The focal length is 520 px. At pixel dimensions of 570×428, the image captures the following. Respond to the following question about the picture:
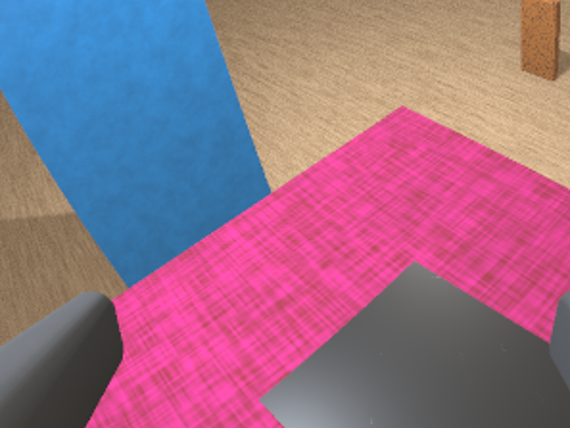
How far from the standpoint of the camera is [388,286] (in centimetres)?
51.0

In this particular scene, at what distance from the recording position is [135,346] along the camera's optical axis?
535mm

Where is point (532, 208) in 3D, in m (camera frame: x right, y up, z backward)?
(0.269, 0.002, -0.526)

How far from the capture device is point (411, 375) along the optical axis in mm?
436

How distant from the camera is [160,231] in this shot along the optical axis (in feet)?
5.401

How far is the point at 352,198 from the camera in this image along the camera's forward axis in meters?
0.611

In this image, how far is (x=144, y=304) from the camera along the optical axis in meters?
0.574

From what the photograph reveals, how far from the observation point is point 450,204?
0.564 metres

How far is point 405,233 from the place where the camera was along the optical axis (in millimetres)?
552

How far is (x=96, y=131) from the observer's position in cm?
135.8
